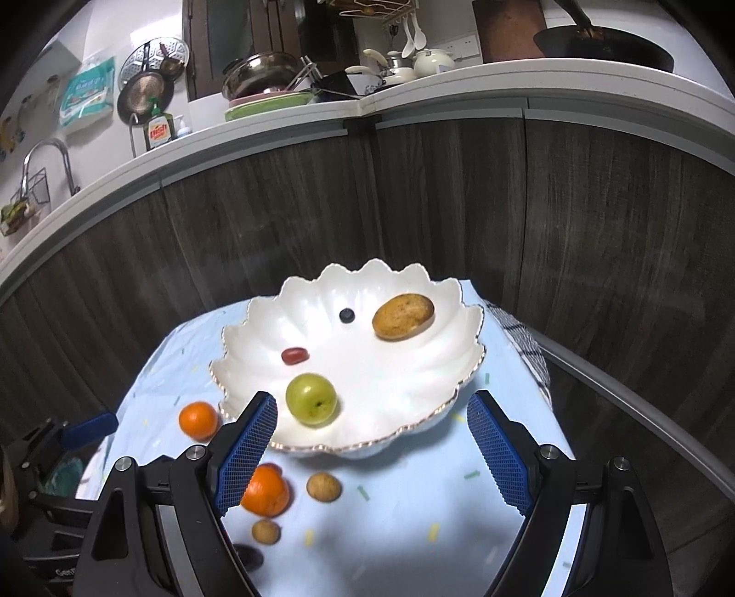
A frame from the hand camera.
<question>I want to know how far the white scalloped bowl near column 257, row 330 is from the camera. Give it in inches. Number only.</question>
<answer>13.4</answer>
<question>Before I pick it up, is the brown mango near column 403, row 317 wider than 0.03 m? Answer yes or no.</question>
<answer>yes</answer>
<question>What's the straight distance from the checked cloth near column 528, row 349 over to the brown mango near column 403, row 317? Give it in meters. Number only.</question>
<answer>0.159</answer>
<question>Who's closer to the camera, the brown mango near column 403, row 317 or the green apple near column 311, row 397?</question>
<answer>green apple</answer>
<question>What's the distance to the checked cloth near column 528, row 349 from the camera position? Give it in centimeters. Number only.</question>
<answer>30.5</answer>
